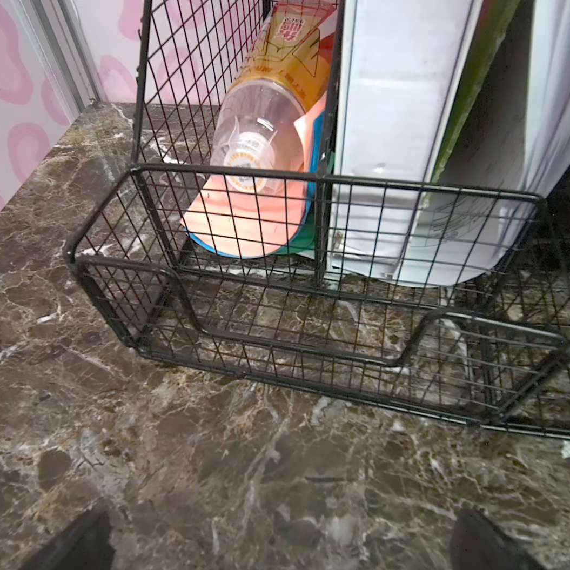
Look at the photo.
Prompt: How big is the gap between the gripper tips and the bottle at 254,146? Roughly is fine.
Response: 20 centimetres

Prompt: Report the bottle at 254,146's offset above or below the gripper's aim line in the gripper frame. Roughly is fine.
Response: up by 8 centimetres

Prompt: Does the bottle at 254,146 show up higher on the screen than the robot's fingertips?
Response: yes

